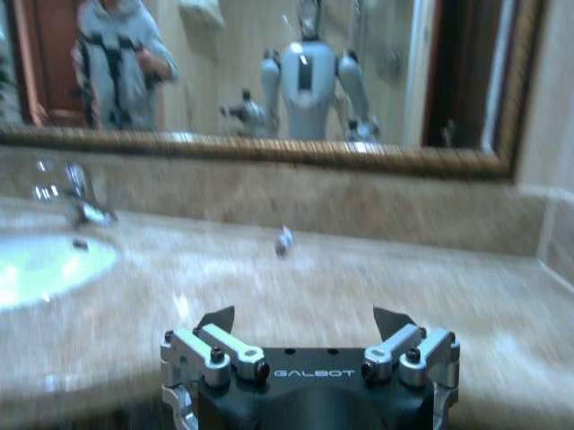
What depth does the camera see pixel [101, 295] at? Approx. 484 millimeters.
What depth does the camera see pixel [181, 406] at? Approx. 153 millimeters.
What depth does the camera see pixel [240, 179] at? Approx. 762 millimeters.
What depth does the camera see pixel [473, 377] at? Approx. 352 millimeters.
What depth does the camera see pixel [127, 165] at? Approx. 823 millimeters.
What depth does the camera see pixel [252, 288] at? Approx. 516 millimeters.
